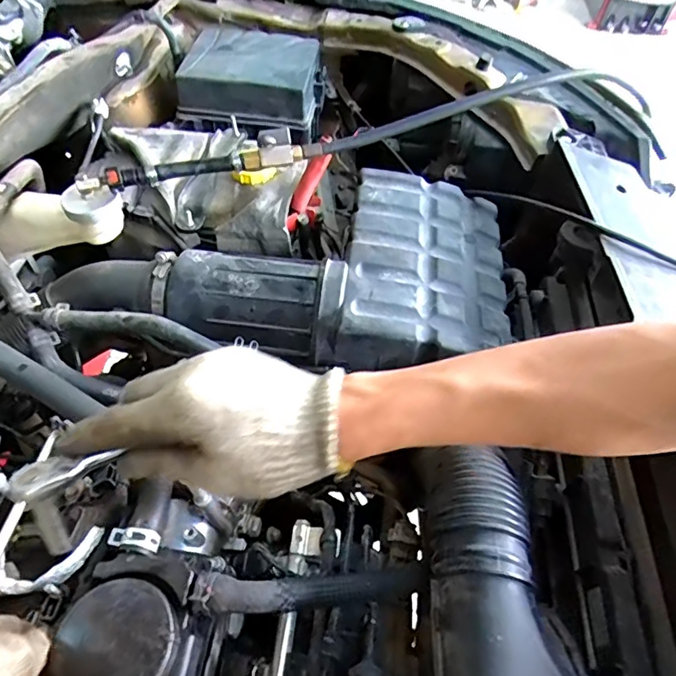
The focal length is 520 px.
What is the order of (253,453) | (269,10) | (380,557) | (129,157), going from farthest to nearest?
(269,10) → (129,157) → (380,557) → (253,453)

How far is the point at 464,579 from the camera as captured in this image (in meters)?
0.351

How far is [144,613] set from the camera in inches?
13.54

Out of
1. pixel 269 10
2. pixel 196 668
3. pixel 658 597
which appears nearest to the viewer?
pixel 196 668

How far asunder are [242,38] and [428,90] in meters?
0.286

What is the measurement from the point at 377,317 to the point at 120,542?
0.282 m

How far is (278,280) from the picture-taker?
0.508 m

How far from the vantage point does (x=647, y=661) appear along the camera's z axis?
387 millimetres

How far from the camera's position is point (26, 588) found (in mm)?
371

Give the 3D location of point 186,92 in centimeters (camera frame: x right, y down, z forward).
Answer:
(-20.2, -32.7, 68.8)

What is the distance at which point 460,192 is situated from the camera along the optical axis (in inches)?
24.55

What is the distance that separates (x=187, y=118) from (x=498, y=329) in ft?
1.688

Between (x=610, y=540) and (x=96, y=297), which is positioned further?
(x=96, y=297)

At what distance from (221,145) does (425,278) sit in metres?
0.325

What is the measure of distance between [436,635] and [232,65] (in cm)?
69.7

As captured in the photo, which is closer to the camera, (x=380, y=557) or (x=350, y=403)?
(x=350, y=403)

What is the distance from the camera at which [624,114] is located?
680mm

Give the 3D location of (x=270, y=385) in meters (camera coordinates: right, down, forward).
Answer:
(-0.040, 0.028, 0.306)

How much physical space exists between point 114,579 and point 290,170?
0.463m

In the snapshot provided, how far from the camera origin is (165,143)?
622 mm

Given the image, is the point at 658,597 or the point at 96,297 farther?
the point at 96,297

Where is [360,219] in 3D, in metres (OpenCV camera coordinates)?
(0.024, -0.130, 0.568)

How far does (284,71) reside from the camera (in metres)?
0.695
